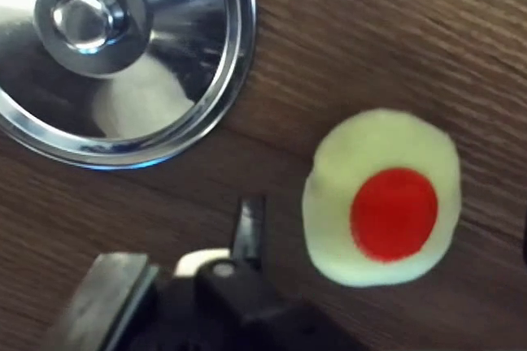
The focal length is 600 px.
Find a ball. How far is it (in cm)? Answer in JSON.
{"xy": [381, 197], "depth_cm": 17.7}
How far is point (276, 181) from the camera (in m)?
0.203
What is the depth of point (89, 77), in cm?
19.1
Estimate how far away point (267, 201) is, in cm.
20.6
